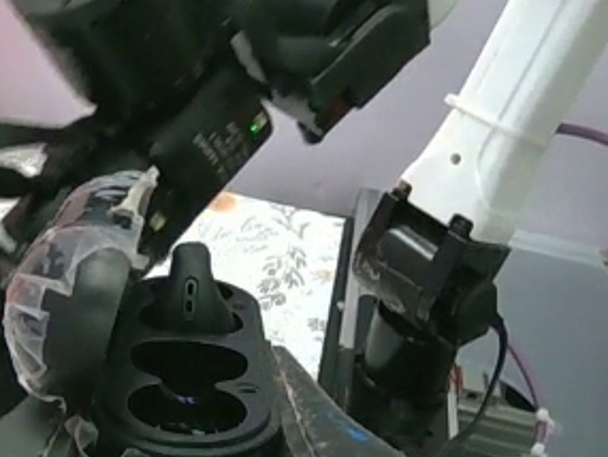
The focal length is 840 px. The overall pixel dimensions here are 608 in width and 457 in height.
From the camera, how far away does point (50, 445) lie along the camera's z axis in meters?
0.092

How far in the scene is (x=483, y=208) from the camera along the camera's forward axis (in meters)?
0.508

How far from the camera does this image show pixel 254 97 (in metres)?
0.322

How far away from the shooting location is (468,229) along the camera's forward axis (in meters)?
0.510

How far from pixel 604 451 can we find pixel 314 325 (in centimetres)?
22.2

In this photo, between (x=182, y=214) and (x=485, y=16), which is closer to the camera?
(x=182, y=214)

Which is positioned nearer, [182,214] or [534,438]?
[182,214]

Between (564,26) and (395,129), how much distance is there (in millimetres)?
361

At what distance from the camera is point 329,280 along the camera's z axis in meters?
0.719

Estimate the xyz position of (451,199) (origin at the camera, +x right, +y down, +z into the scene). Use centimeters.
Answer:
(8.6, -1.7, 51.5)

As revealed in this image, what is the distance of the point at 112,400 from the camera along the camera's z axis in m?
0.100

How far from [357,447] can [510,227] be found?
1.467 ft

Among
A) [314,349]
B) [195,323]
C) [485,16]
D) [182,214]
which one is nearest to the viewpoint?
[195,323]

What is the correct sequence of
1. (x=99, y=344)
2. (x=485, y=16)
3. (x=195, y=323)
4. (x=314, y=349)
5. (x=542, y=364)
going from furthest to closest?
(x=485, y=16) → (x=542, y=364) → (x=314, y=349) → (x=195, y=323) → (x=99, y=344)

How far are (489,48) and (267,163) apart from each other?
38.5 centimetres

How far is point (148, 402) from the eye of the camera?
105 millimetres

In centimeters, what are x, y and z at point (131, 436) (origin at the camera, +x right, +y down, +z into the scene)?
(-2.0, 2.4, 9.5)

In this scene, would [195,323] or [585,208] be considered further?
[585,208]

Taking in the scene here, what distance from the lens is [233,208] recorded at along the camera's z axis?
31.24 inches

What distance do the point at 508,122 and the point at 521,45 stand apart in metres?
0.043

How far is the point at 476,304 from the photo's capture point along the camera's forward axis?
0.528m

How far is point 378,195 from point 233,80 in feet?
1.832

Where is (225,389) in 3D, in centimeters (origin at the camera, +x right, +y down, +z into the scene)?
(-1.0, 2.1, 10.9)
